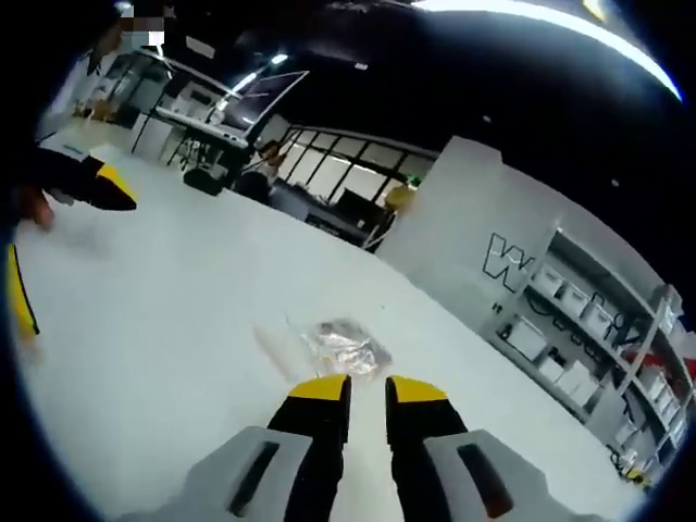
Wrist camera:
Find the distance between the surface at (x=278, y=126) and the surface at (x=443, y=181).
It's about 4.53 m.
What's the spatial distance between the surface at (x=520, y=359) and the surface at (x=387, y=157)?
That's roughly 3.75 m.
Give the depth of the surface at (x=278, y=126) relative to the camera.
I'd estimate 4.73 m.
Depth of the surface at (x=443, y=181) from the viewer?
Approximately 2.61 m.
How much further from the camera does the surface at (x=520, y=359) appear to be than the surface at (x=313, y=335)?
The surface at (x=520, y=359) sits 1.35 m further back.
what is distance of the surface at (x=385, y=163) to the camera
Close to 3.81 m.
does the surface at (x=387, y=157) exceed 3 m in distance from the camera
yes
Depth to the surface at (x=524, y=207), please.
2.09 m, roughly.
